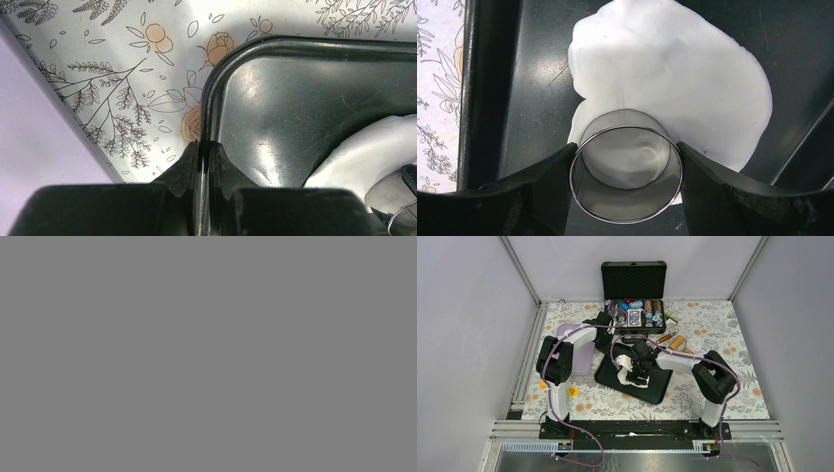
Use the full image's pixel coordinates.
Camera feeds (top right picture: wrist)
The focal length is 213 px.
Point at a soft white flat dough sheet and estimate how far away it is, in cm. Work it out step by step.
Location: (672, 73)
Edges: (568, 61), (771, 97)
Size in pixels = √((771 - 568)² + (97 - 61)²) = 206 px
Actual size ≈ 12.9 cm
Distance from the camera = focal length × actual size / size in pixels = 213 × 12.9 / 206 = 13.3 cm
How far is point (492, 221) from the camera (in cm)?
5.8
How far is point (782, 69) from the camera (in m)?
0.139
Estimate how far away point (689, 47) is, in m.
0.123
